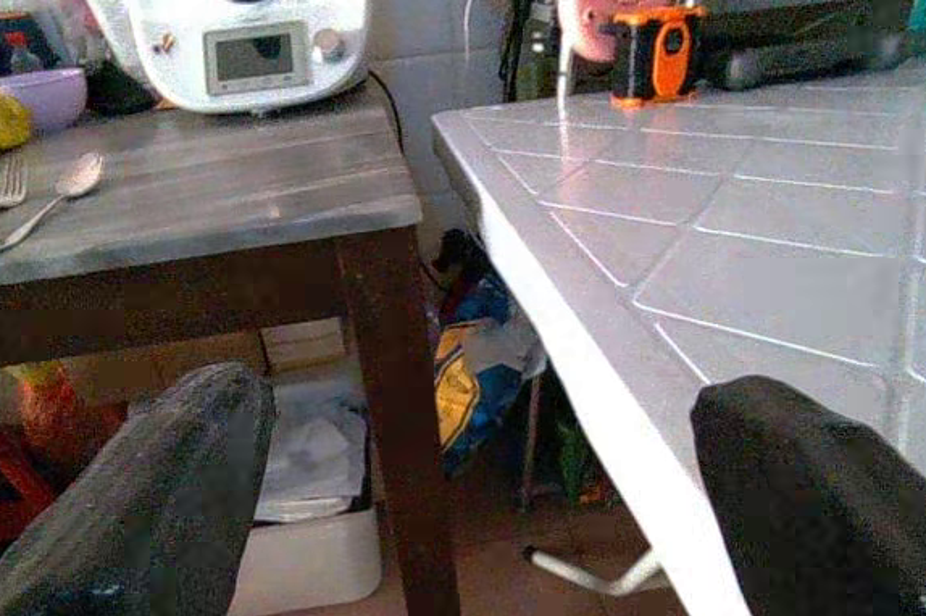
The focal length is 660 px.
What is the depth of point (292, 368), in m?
1.078
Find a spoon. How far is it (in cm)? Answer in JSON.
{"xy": [84, 176], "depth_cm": 57.7}
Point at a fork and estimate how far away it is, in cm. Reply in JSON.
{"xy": [16, 176], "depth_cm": 65.9}
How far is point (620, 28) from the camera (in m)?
0.639
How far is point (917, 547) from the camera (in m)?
0.060
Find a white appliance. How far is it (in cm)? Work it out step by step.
Pixel: (216, 55)
Opposite edges: (139, 56), (365, 56)
Span in the image = 365 − 139 = 226 px
Real span ≈ 26.4 cm
Distance = focal length × real span / span in the image = 660 × 26.4 / 226 = 77.1 cm
